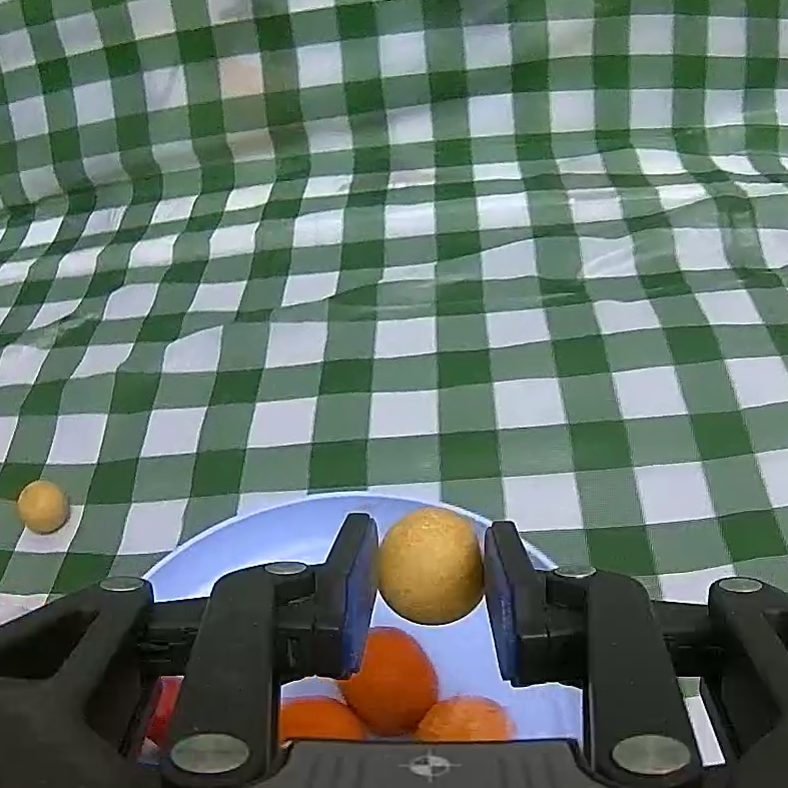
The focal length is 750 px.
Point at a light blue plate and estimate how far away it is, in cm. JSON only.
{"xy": [290, 532], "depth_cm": 30.2}
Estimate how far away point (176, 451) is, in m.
0.367
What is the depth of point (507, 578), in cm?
11.0
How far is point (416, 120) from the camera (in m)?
0.542
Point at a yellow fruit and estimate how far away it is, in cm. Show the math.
Location: (430, 564)
Opposite edges: (430, 508), (430, 624)
Span in pixels = 624 - 508 = 116 px
Actual span ≈ 2.2 cm
Distance from the camera = focal length · actual span / span in pixels = 750 · 2.2 / 116 = 14.2 cm
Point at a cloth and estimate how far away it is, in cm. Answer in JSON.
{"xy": [658, 130], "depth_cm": 54.2}
